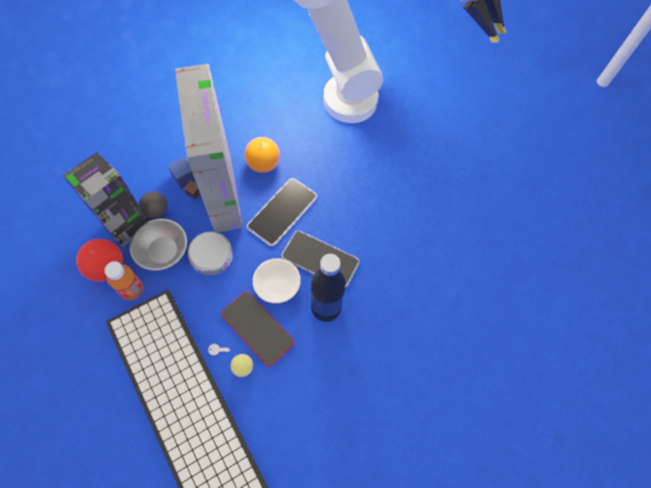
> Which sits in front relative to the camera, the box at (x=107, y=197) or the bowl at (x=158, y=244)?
The box
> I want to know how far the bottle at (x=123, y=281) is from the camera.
37.8 inches
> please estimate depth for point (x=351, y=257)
42.2 inches
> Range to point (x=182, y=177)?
43.6 inches
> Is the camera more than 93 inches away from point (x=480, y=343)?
Nope
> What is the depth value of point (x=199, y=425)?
36.3 inches
